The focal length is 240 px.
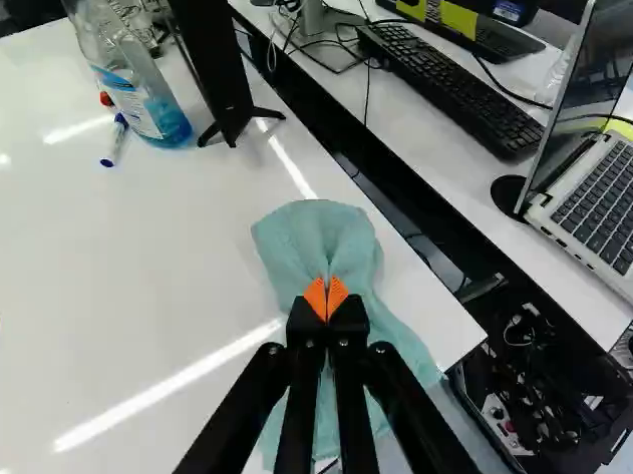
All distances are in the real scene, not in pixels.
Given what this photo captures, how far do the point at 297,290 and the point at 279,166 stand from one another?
23.6 centimetres

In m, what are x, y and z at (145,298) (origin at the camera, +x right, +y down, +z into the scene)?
(-0.196, 0.071, 0.280)

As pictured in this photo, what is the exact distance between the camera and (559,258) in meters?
0.29

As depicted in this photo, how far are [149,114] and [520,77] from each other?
698mm

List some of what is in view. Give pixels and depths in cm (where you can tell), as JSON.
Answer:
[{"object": "soft green-blue cloth towel", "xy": [316, 238], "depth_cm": 22.2}, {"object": "blue cap", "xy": [120, 120]}, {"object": "black flat monitor", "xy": [211, 57], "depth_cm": 26.7}, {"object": "long black keyboard", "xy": [451, 84], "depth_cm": 43.3}, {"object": "dark screen", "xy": [595, 82], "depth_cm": 24.0}]

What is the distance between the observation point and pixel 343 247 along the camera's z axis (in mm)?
219

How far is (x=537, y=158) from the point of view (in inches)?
10.31

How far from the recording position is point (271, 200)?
0.35m

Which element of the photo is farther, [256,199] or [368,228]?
[256,199]

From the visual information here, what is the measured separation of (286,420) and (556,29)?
1.22 meters

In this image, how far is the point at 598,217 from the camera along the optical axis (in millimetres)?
296

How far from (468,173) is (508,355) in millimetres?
784

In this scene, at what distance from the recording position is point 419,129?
0.41m

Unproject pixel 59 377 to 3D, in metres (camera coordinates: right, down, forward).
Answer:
(-0.263, 0.144, 0.240)

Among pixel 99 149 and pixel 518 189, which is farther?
pixel 99 149

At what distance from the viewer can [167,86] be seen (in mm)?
352

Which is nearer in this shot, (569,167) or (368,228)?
(368,228)

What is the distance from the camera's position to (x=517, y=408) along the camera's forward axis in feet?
2.31
